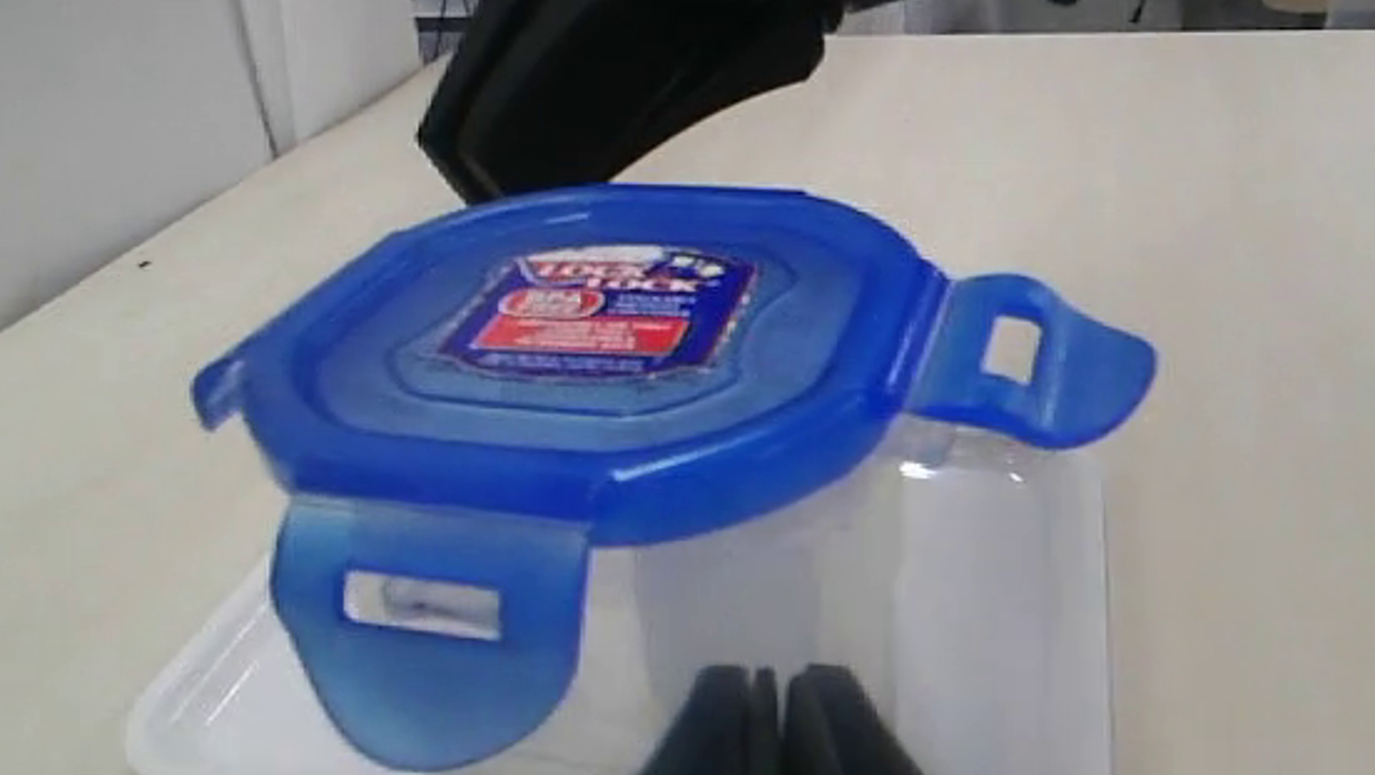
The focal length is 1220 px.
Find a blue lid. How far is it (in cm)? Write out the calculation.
Position in the image: (551, 377)
Endpoints: (272, 583), (913, 249)
Size in the image = √((913 − 272)² + (583 − 249)²) = 723 px
Physical size ≈ 9.0 cm
Distance from the camera = focal length × physical size / size in the image = 1220 × 9.0 / 723 = 15.2 cm
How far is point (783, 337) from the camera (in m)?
0.150
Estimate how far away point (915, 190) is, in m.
0.648
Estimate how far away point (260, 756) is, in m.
0.337
